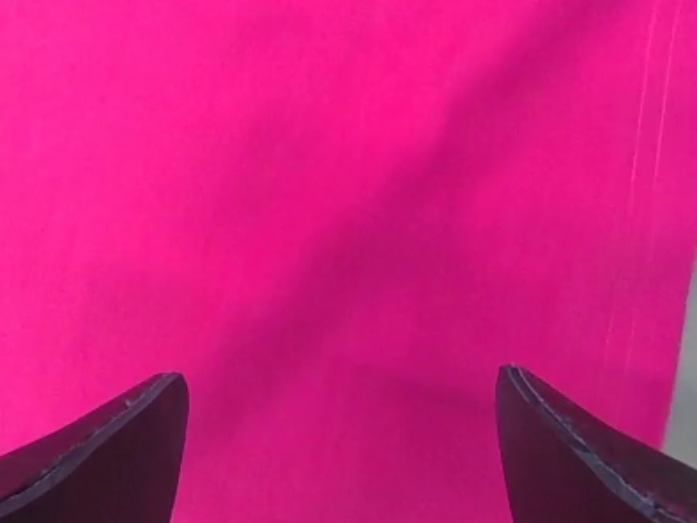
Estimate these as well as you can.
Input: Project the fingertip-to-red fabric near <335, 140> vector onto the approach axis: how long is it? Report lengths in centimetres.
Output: approximately 9.6 centimeters
